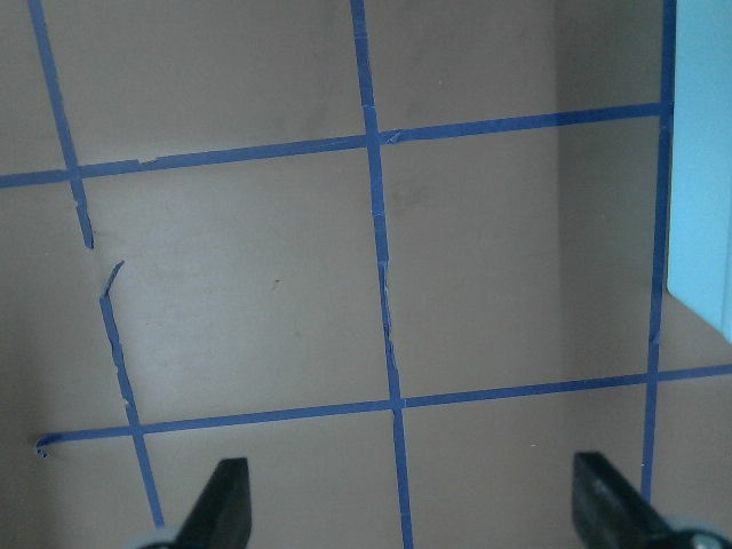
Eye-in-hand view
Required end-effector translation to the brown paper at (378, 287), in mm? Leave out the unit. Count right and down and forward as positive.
[-4, -12, 311]
